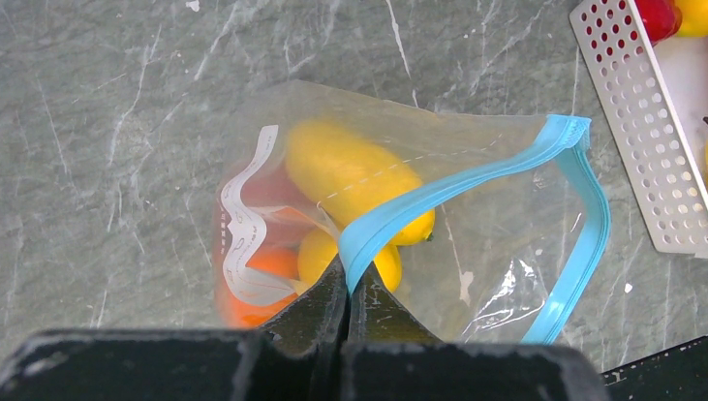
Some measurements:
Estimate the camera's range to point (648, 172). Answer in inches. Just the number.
15.4
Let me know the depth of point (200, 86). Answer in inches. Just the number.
14.9
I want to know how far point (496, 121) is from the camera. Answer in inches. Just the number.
16.1
